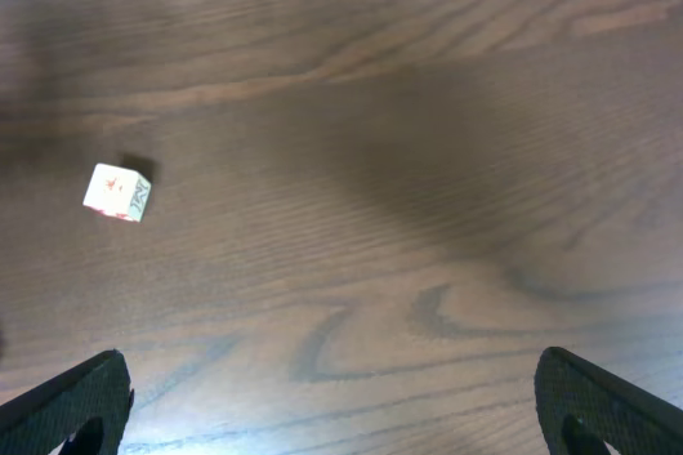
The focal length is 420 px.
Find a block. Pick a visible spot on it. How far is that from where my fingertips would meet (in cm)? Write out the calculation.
Where the fingertips would meet: at (325, 383), depth ~ 9.5 cm
Block: at (116, 197), depth ~ 28.3 cm
Ahead = object depth - fingertip depth = 28.3 - 9.5 = 18.8 cm
Right of the fingertips ~ -14.2 cm
Down from the fingertips ~ -5.7 cm
Total distance = sqrt(ahead**2 + right**2 + down**2) = sqrt(18.8**2 + (-14.2)**2 + (-5.7)**2) = 24.2 cm
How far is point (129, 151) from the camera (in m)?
0.320
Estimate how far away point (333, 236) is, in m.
0.318
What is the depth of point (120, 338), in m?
0.293
